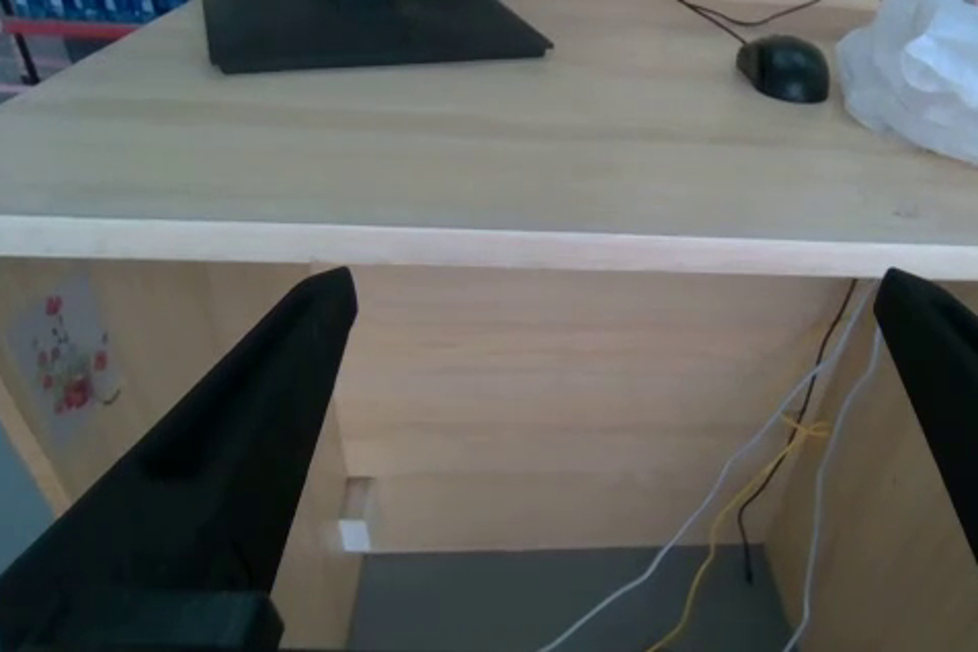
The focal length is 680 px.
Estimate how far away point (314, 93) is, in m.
0.390
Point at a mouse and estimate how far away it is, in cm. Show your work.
Location: (780, 60)
Edges: (739, 68), (827, 68)
Apparent size = 827 - 739 = 88 px
Physical size ~ 6.0 cm
Distance = focal length * physical size / apparent size = 680 * 6.0 / 88 = 46.4 cm
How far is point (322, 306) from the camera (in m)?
0.117
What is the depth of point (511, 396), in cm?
97.3
